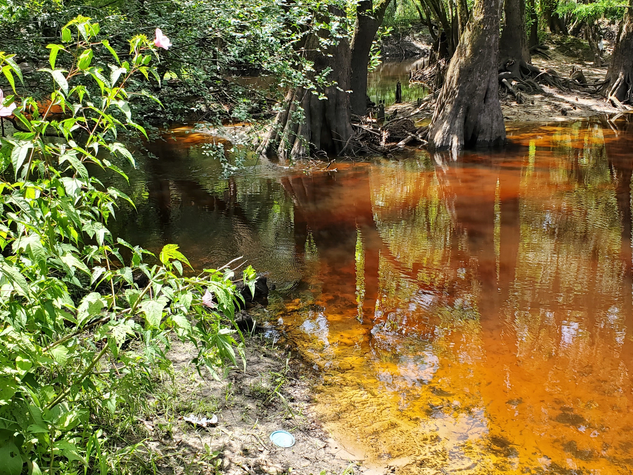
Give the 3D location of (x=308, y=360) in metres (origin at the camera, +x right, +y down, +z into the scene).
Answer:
(-0.06, 1.01, 4.63)

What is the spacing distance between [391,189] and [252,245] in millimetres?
3634

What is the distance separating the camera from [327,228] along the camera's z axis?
817cm

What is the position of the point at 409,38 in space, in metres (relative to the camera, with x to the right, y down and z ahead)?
(8.03, -17.20, 47.48)

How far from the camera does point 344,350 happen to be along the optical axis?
4.80 metres

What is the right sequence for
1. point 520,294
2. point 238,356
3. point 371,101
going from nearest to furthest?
point 238,356
point 520,294
point 371,101

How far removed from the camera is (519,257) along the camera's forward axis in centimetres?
677

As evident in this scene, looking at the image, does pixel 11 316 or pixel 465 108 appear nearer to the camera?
pixel 11 316

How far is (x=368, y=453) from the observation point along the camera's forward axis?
356 centimetres

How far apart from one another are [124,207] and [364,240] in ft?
13.7

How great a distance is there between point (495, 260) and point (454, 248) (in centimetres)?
65

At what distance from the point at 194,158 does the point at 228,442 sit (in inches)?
408

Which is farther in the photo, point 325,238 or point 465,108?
point 465,108

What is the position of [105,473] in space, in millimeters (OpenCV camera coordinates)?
(-907, 1022, 2533)

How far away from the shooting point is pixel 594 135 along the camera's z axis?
14838mm

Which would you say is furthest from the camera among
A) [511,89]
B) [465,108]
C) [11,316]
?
[511,89]

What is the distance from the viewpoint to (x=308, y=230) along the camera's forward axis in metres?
8.14

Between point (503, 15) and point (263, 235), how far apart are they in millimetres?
19105

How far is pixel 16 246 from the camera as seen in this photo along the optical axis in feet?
7.39

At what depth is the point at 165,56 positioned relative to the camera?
6.35 m

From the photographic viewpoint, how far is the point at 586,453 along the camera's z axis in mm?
3508

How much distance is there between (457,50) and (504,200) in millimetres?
5771

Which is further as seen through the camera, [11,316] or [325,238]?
[325,238]
